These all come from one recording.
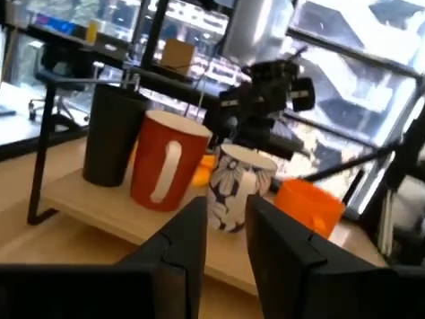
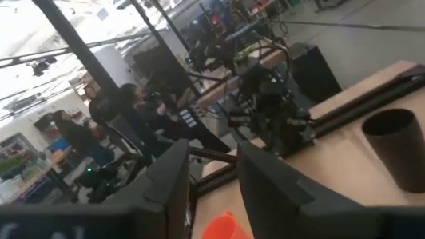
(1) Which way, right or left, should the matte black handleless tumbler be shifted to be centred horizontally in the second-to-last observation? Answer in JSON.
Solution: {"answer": "right"}
